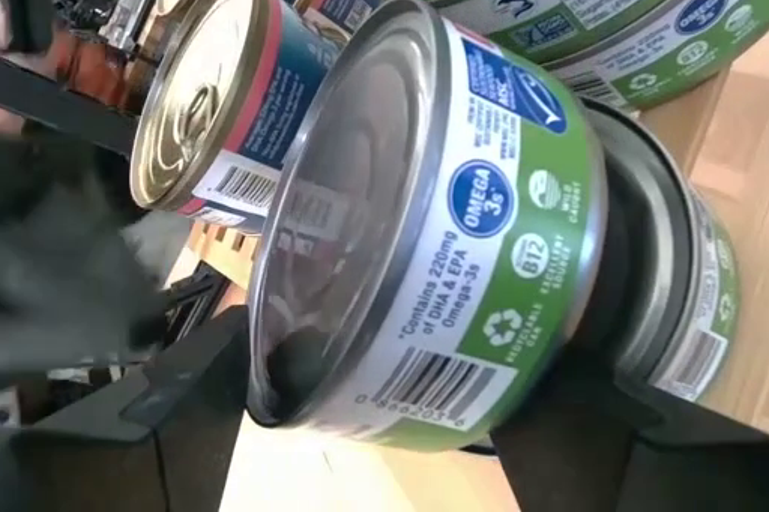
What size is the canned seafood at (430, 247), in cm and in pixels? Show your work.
Physical span ≈ 6.8 cm
Opposite edges: (364, 438), (500, 50)
Span in pixels = √((500 − 364)² + (438 − 50)²) = 411 px
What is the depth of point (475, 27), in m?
0.110
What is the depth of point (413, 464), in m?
0.361
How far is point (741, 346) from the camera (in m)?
0.106
